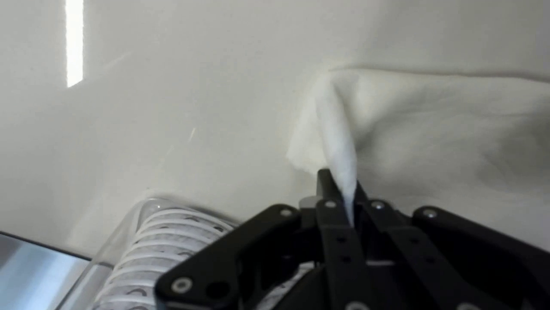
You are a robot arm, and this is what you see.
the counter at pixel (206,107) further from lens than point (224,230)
no

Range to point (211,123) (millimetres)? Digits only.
186

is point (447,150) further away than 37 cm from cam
no

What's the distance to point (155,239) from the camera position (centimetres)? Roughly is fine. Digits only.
20

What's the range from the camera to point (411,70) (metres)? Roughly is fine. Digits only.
0.16

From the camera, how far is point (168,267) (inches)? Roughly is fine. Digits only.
7

